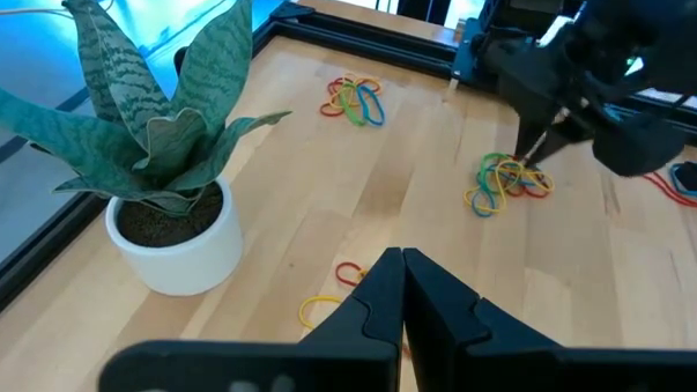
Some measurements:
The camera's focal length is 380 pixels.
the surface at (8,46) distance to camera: 207 centimetres
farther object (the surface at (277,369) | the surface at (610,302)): the surface at (610,302)
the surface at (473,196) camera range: 44 centimetres
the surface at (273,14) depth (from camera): 64 centimetres
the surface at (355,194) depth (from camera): 43 centimetres
